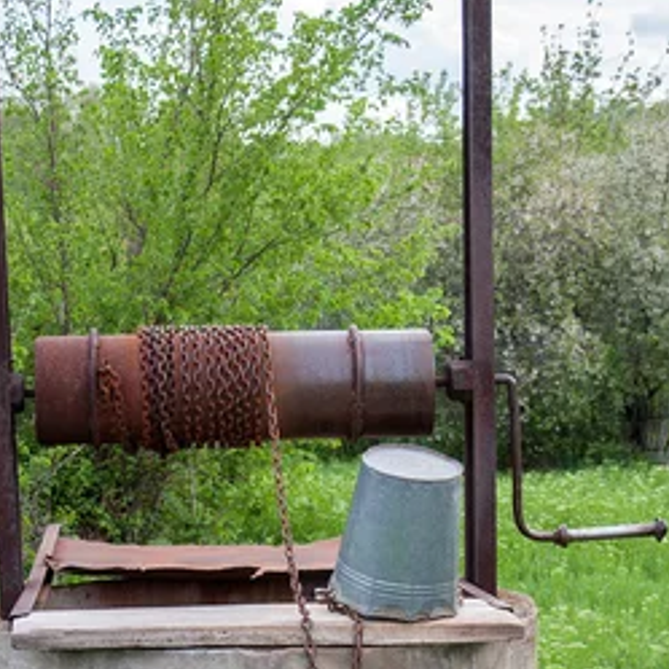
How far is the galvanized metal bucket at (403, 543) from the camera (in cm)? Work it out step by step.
Opposite edges: (399, 445), (399, 621)
True span: about 37.6 cm
Apparent span = 621 - 445 = 176 px
Focal length: about 1740 px
Distance from the camera = focal length * true span / apparent span = 1740 * 37.6 / 176 = 371.7 cm
